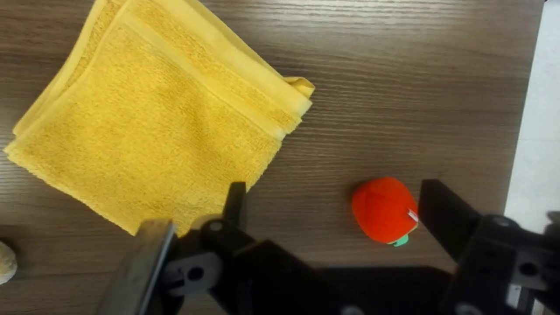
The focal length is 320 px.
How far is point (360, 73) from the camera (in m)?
0.274
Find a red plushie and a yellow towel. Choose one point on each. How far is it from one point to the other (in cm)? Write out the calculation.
Red plushie: pixel (383, 204), depth: about 26.1 cm
Yellow towel: pixel (162, 116), depth: about 25.0 cm
Offset across the image: about 18.9 cm
Depth offset = 26.1 - 25.0 = 1.1 cm
Straight-line distance = sqrt(offset across the image^2 + depth offset^2) = sqrt(18.9^2 + 1.1^2) = 18.9 cm
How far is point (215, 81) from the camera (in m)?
0.250
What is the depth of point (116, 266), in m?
0.291
